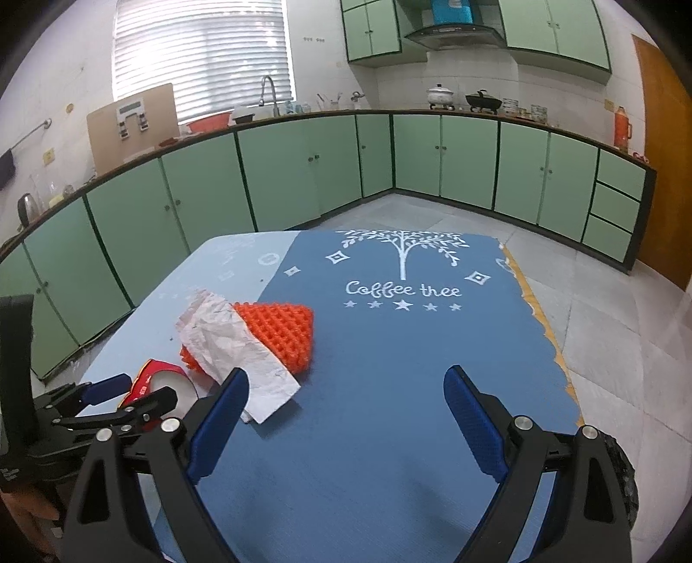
Operator: Could you estimate how far point (320, 177) is from the camera (metres)?
Robot: ~1.66 m.
Operator: Could you estimate how far point (386, 79) is from the camera (metres)?
Robot: ~2.13 m.
Operator: Could you estimate how far point (539, 235) is from the camera (metres)?
Robot: ~1.46 m.
Operator: Could you estimate how far point (556, 286) is from the camera (metres)?
Robot: ~1.03 m.
Operator: Could you estimate how far point (319, 186) is from the camera (metres)?
Robot: ~1.68 m.
Operator: Could you estimate how far point (534, 277) is from the camera (metres)?
Robot: ~1.11 m.
